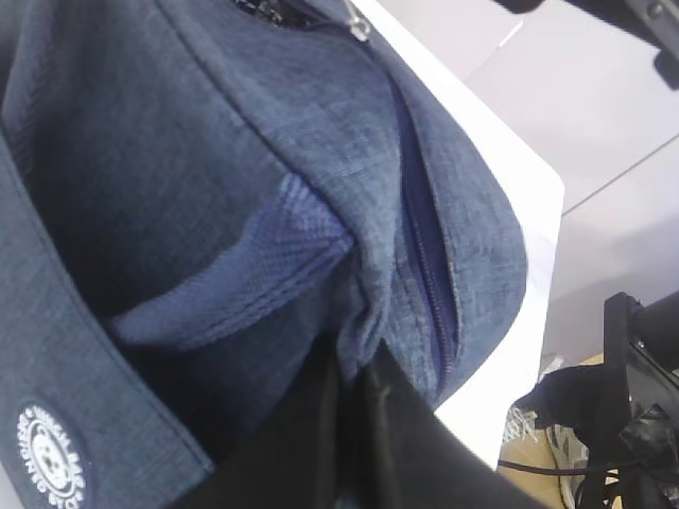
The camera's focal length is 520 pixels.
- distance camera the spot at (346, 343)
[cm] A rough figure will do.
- Approx. 10 centimeters.
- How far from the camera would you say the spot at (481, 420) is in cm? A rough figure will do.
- Approx. 39 centimeters.
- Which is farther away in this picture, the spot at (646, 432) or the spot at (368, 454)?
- The spot at (646, 432).
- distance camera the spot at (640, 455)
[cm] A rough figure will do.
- Approx. 51 centimeters.
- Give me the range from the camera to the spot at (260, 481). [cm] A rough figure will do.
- Approx. 7 centimeters.
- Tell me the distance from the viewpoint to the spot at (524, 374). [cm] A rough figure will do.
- Approx. 46 centimeters.
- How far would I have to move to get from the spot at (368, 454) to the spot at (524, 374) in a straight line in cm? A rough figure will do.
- Approx. 42 centimeters.
